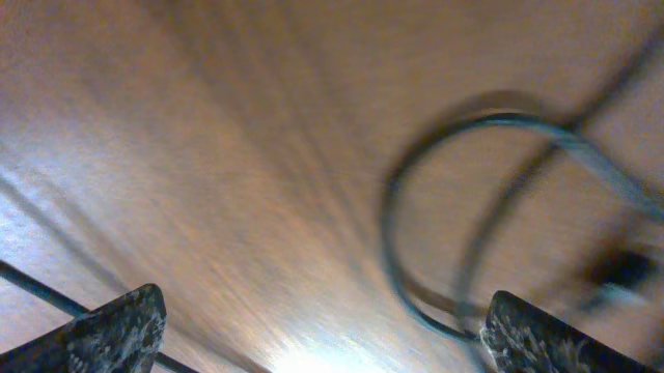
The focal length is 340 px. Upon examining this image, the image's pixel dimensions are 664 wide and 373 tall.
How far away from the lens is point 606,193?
17.3 centimetres

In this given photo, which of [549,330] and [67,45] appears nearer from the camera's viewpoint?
[549,330]

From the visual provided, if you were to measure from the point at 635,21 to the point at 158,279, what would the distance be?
0.267m

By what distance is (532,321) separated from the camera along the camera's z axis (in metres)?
0.077

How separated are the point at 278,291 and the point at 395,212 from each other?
74 mm

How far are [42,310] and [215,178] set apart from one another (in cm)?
11.9

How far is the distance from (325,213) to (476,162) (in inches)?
3.17

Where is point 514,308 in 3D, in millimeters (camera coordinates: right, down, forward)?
(46, 31, 84)

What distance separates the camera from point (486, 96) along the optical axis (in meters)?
0.163

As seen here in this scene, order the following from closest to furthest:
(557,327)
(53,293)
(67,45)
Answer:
(557,327), (67,45), (53,293)

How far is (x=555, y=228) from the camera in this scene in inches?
6.92

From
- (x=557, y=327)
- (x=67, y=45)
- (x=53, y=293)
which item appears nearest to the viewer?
(x=557, y=327)

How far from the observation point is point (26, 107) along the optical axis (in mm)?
160

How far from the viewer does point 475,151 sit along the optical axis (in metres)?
0.168

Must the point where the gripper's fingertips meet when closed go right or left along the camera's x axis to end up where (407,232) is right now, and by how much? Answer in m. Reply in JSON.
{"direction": "right", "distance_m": 0.039}

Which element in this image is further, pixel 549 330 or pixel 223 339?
pixel 223 339

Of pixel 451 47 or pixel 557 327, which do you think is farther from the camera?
pixel 451 47

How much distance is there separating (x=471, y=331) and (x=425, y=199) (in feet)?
0.261

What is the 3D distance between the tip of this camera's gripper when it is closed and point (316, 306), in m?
0.090

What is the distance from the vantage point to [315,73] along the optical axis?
0.522ft

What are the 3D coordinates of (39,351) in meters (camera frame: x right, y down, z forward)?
(-0.052, 0.029, 0.059)

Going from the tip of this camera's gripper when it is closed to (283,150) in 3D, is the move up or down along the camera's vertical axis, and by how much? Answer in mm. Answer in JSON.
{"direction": "up", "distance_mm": 52}

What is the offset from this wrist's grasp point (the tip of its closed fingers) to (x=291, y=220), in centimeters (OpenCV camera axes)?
(-2.0, -1.7, 7.6)

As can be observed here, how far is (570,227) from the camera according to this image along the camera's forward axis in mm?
176

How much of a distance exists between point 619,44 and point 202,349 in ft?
0.864

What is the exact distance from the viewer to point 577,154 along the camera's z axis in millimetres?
169

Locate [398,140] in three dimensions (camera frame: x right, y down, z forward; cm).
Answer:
(3.2, -2.3, 16.5)
